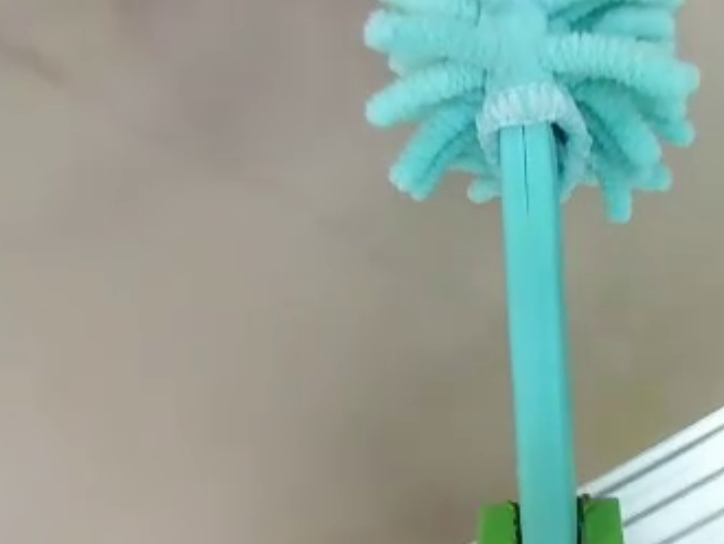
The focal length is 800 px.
Q: Pixel [573, 132] or pixel [244, 290], which one's closer?
A: pixel [573, 132]
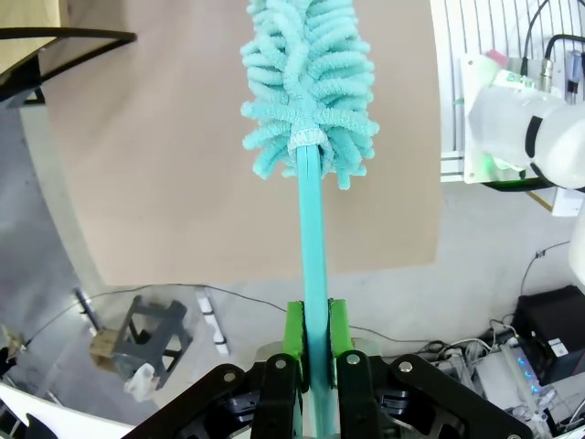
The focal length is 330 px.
Q: Pixel [231, 254] or pixel [332, 326], which one's closer?
A: pixel [332, 326]
